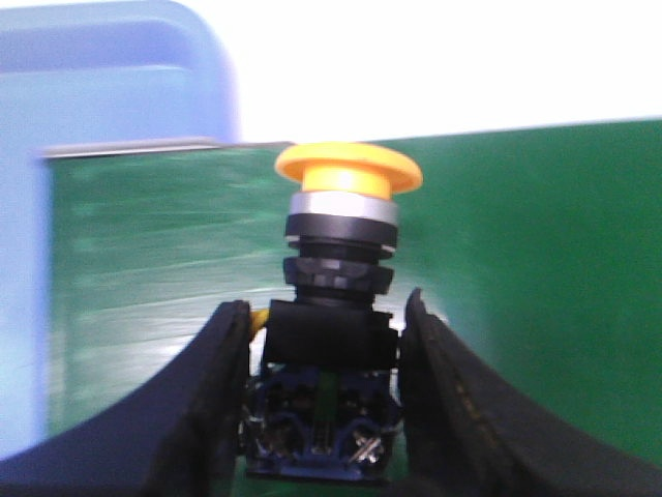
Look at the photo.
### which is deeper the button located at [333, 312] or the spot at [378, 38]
The spot at [378, 38] lies farther out.

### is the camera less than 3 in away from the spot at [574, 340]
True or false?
false

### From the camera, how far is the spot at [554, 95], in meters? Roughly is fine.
0.29 m.

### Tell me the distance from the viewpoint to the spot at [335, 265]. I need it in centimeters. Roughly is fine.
Roughly 12 cm.

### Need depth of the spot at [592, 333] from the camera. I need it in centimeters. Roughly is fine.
About 20 cm from the camera.

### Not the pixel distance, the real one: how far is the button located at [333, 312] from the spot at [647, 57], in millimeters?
The distance is about 287 mm.

